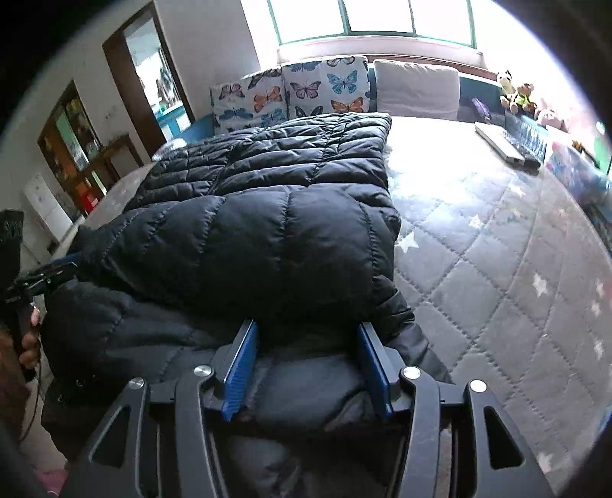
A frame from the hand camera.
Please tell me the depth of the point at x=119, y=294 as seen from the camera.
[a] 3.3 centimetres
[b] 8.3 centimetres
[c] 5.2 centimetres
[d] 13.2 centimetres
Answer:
d
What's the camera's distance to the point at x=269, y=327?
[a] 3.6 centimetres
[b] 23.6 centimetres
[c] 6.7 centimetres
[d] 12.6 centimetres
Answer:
d
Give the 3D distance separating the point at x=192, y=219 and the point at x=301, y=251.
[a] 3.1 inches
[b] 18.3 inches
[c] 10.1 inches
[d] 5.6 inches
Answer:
a
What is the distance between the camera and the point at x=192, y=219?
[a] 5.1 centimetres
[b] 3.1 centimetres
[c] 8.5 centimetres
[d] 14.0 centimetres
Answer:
d
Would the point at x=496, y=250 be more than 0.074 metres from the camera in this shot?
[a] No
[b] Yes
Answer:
b
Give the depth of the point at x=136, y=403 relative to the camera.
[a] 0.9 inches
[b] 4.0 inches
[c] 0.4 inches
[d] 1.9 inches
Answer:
d
